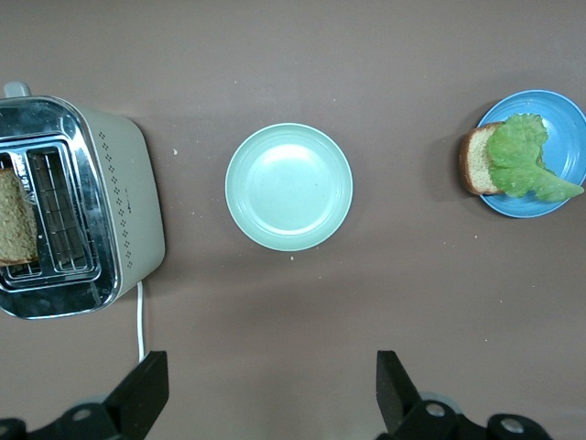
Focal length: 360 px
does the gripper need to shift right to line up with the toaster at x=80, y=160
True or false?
False

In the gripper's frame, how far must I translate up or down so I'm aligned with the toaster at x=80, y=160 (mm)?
It's 111 millimetres up.

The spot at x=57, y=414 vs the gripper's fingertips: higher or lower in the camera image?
In the camera image, the spot at x=57, y=414 appears lower than the gripper's fingertips.

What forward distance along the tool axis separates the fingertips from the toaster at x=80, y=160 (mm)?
That'd be 230 millimetres.

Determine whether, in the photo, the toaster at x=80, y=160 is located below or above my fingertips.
The toaster at x=80, y=160 appears above the fingertips in the photo.

